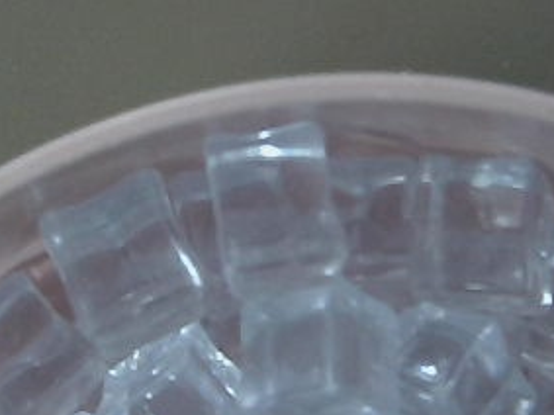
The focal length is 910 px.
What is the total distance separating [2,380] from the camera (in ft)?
0.571

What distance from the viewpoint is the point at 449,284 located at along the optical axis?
0.568 ft

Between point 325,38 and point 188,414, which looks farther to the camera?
point 325,38

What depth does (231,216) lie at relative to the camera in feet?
0.561

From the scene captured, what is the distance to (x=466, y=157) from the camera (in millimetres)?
168

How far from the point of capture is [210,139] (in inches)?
6.87

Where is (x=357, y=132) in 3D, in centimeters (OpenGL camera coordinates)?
(1.5, 1.4, -16.8)

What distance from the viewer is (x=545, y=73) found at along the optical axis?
0.708ft

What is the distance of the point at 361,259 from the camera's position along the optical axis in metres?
0.172

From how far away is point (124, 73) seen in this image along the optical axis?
8.28 inches

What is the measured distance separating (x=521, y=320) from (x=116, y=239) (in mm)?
76

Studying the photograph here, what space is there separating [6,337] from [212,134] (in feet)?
0.181

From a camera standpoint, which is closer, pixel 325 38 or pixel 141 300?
pixel 141 300

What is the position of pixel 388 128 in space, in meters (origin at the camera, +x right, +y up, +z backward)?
(0.020, 0.015, -0.168)

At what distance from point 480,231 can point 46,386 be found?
86 millimetres

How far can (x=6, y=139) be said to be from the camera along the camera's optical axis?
21.1cm

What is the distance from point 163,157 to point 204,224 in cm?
1.6

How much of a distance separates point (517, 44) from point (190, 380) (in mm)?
109

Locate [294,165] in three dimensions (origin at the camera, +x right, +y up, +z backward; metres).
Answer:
(0.003, 0.008, -0.169)
